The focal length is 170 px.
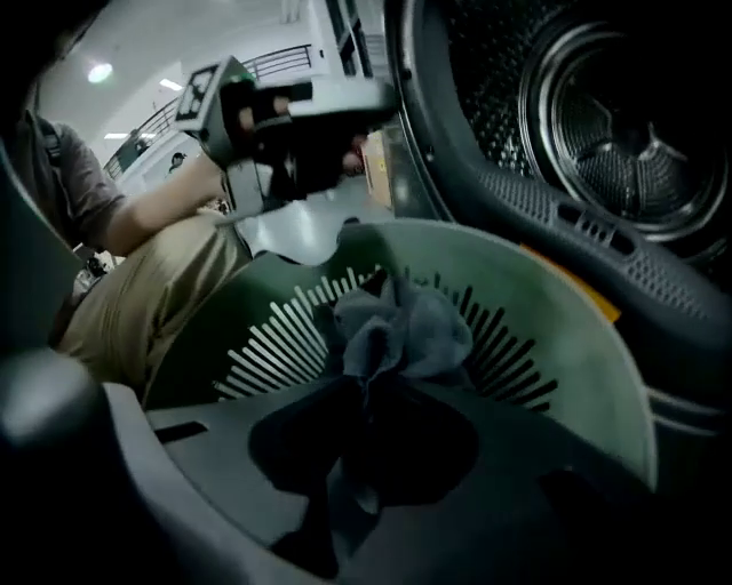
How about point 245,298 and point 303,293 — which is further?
point 303,293

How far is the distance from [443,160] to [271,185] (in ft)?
0.627

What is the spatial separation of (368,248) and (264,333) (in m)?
0.179

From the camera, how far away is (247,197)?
4.61 inches

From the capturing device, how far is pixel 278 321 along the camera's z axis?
0.223 metres

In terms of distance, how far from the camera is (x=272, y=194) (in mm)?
130

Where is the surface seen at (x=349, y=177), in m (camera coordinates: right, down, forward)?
(-0.247, -1.799, 2.509)

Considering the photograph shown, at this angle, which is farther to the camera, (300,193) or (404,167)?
(404,167)

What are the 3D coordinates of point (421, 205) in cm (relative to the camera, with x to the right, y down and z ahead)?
(8.2, -12.1, 22.9)

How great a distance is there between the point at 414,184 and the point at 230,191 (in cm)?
22.7

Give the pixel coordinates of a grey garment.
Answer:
[400,333]

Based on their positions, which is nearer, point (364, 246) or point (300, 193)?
point (300, 193)

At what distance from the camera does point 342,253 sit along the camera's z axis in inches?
8.54

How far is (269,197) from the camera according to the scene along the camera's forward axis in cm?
12.4

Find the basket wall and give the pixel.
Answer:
[572,376]

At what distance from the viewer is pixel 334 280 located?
237mm

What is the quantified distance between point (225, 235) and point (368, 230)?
17.8 centimetres

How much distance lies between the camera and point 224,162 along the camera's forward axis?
0.095m

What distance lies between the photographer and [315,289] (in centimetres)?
23.8
